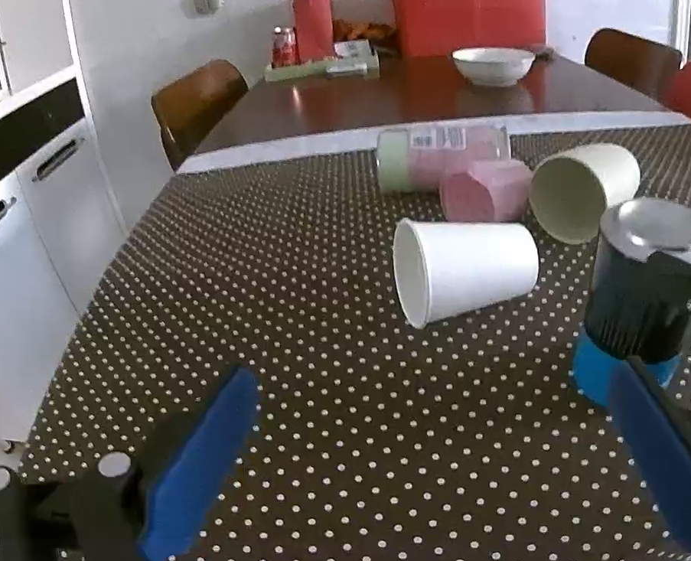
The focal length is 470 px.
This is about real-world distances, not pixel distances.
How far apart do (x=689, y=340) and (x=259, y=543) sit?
30.0 centimetres

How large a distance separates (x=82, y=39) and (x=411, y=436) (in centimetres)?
163.4

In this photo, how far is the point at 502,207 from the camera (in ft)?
1.23

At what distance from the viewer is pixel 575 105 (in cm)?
69.6

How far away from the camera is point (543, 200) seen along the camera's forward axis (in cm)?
38.4

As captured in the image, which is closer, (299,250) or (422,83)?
(299,250)

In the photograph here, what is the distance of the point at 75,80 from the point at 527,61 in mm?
1406

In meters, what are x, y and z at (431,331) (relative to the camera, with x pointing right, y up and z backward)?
(0.059, -0.036, -0.322)

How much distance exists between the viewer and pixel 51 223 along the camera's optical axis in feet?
3.99

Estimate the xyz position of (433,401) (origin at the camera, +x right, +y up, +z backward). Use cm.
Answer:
(5.1, -7.3, -27.3)

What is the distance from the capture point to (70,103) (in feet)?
4.23

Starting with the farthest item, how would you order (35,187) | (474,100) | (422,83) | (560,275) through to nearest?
(35,187) → (422,83) → (474,100) → (560,275)

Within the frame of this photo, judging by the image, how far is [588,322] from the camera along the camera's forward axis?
0.23 metres

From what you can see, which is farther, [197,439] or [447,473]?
[447,473]

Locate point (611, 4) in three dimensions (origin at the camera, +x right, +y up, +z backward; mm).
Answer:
(839, 901, -1165)

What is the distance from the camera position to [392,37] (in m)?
1.18

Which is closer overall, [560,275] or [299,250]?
[560,275]

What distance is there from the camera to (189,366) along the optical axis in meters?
0.33

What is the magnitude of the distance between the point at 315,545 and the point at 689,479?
0.19 meters

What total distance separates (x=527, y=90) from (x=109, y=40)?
4.293ft

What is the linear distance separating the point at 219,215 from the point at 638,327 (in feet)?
1.43

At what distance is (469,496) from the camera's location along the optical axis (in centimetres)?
21.7

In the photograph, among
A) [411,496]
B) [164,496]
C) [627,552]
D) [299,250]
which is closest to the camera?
[164,496]
